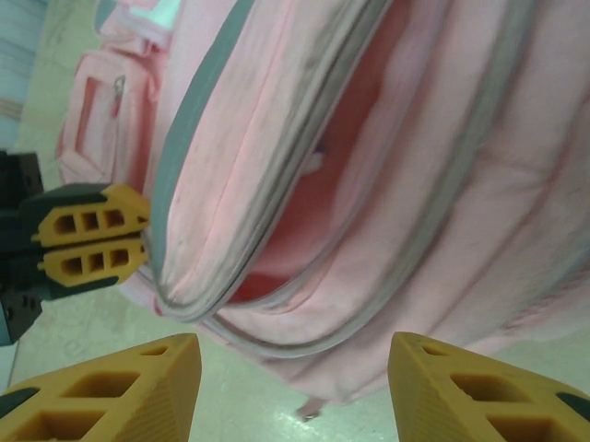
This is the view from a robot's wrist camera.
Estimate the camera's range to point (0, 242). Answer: 16.6 centimeters
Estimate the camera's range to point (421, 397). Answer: 7.1 centimeters
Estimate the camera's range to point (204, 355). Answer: 30.8 centimeters
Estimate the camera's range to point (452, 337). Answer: 16.9 centimeters
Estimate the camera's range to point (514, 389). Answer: 6.5 centimeters
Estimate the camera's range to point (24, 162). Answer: 19.1 centimeters
